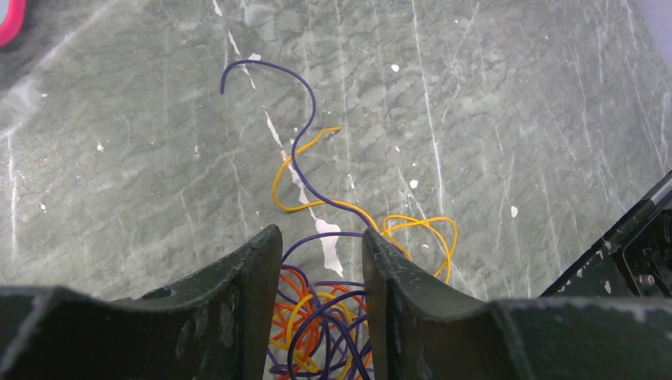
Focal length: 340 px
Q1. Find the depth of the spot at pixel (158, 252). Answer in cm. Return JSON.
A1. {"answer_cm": 18}

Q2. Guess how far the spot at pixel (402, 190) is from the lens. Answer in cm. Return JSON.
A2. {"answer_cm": 25}

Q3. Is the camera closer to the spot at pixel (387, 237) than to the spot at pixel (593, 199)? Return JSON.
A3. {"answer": true}

